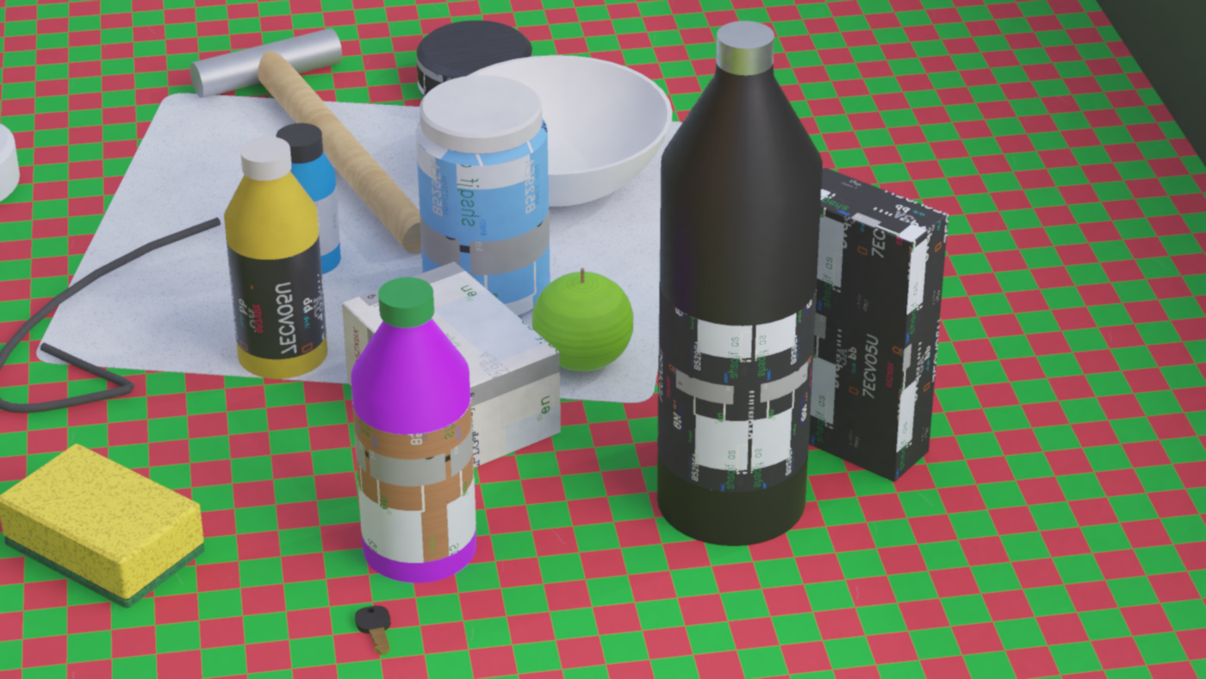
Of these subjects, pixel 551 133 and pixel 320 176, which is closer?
pixel 320 176

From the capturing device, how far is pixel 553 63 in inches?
75.96

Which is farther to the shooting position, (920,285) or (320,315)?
(320,315)

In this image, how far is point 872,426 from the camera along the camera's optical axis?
1.600 meters

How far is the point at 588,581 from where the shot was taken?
1.538m

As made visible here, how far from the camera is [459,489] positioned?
59.59 inches

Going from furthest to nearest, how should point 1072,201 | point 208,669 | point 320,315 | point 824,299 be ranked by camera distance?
point 1072,201, point 320,315, point 824,299, point 208,669

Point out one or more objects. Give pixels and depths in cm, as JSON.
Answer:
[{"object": "sponge", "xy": [102, 525], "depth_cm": 152.4}]

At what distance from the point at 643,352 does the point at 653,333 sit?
2.2 cm

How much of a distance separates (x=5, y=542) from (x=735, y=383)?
0.434 metres

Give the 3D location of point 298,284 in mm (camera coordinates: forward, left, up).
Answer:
(1664, 188, 34)

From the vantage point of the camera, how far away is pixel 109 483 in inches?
61.22

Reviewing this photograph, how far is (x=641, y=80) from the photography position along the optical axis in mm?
1905

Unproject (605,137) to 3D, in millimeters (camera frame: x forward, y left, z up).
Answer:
(1918, -2, 143)

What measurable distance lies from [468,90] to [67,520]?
1.262 ft

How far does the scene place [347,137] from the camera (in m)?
1.891

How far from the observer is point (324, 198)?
5.789 ft

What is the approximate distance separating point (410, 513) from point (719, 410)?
0.596ft
